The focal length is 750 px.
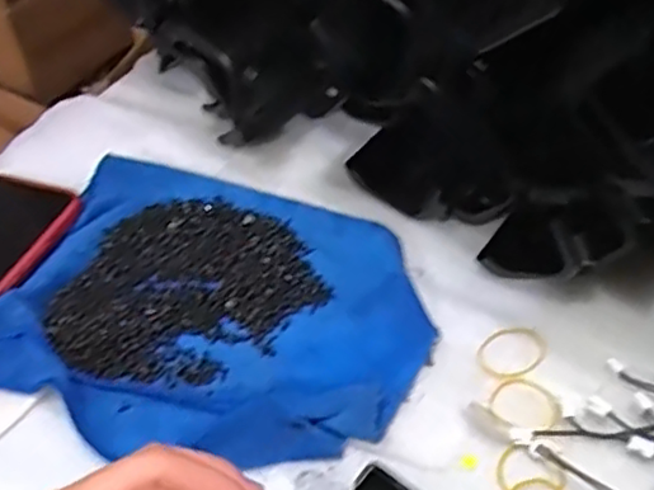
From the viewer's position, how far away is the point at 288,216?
43.4 cm

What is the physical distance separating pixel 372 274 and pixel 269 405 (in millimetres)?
87

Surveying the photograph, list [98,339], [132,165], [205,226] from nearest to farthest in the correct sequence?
[98,339]
[205,226]
[132,165]

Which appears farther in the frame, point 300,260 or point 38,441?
point 300,260

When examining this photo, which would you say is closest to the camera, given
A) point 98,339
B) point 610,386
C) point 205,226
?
point 610,386

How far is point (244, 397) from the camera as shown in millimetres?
358

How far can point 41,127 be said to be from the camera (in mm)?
509

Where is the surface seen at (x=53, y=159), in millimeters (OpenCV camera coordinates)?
(-184, -58, 514)

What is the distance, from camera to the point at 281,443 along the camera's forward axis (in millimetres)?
346

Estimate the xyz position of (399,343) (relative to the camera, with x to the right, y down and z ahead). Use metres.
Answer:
(0.035, 0.048, 0.367)

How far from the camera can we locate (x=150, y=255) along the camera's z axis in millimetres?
429

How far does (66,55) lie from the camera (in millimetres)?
1564

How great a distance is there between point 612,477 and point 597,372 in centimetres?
5.2

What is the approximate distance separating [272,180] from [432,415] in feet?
0.621

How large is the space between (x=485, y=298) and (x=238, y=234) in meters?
0.141

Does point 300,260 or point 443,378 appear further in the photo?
point 300,260

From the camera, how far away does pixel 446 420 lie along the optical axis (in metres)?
0.347

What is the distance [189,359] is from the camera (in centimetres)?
38.2

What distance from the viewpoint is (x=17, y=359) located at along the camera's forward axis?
39.3cm

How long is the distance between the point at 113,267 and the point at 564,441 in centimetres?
25.3

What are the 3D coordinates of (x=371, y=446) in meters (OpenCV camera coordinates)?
(0.020, 0.093, 0.346)

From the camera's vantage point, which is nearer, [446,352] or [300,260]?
[446,352]

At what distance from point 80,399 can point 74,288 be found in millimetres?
67
